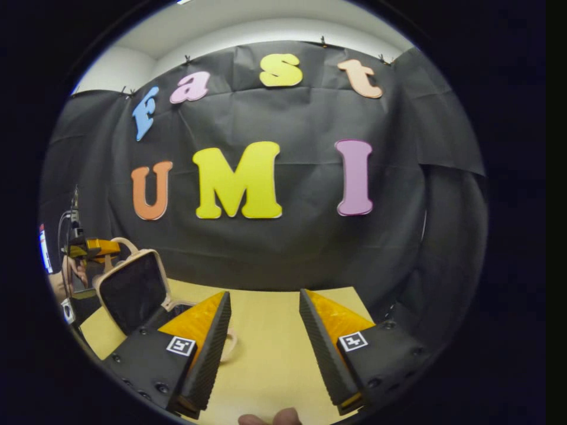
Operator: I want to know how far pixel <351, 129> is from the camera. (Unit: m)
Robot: About 0.685 m
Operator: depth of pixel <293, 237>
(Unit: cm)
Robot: About 75.0 cm
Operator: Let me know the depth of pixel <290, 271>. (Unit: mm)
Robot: About 786 mm
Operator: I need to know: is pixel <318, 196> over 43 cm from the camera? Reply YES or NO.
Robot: YES
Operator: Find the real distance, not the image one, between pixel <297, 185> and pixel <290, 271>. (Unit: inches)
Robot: About 15.9 in
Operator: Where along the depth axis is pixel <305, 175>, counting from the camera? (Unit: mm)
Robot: About 721 mm
